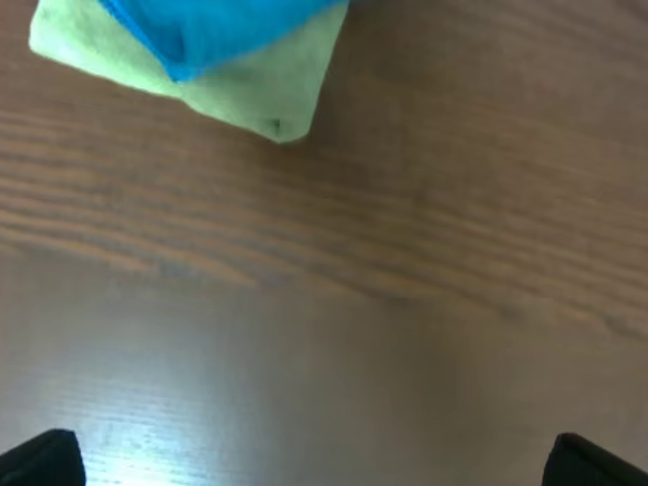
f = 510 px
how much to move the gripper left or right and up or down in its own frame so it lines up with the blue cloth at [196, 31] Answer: Shift 5.1 centimetres to the left and 7.3 centimetres up.
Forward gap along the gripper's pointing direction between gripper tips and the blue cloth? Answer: About 18.6 centimetres, forward only.
